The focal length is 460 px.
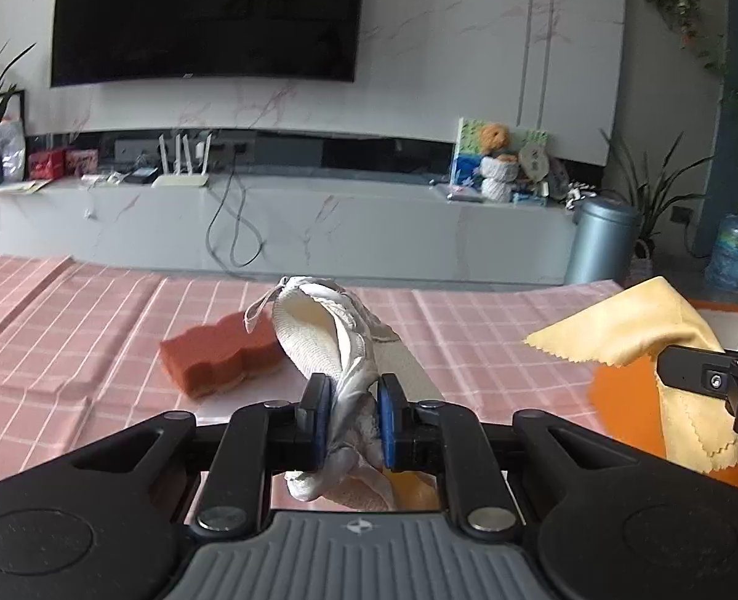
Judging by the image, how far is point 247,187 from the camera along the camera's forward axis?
1.498 m

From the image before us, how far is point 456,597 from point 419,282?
64.84 inches

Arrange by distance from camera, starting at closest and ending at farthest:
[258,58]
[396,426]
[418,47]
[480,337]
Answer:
[396,426]
[480,337]
[258,58]
[418,47]

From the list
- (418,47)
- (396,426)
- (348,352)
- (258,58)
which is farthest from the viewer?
(418,47)

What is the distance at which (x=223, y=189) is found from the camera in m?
1.463

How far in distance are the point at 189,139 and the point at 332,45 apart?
63.9 cm

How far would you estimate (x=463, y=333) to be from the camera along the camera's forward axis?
533 millimetres

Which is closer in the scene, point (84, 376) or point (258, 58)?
point (84, 376)

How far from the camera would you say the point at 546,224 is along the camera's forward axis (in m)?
1.650

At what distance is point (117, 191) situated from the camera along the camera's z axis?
1.399 meters

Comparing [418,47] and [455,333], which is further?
[418,47]

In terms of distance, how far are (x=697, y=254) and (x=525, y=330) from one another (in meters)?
2.280

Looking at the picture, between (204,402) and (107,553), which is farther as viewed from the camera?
(204,402)

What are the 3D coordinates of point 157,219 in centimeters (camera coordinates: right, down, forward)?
(-73.5, -27.5, 146.2)

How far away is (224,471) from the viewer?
0.244 feet

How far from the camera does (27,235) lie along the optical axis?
1401 millimetres

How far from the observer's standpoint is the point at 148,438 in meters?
0.085

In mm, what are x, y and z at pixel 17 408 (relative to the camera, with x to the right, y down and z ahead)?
(-310, 102, 311)

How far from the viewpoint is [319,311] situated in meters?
0.167

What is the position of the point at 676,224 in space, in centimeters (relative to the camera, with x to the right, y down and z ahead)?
(163.4, -37.9, 201.6)

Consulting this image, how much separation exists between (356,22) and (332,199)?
25.31 inches

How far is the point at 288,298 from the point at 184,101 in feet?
5.554

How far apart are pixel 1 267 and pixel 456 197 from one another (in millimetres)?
1445
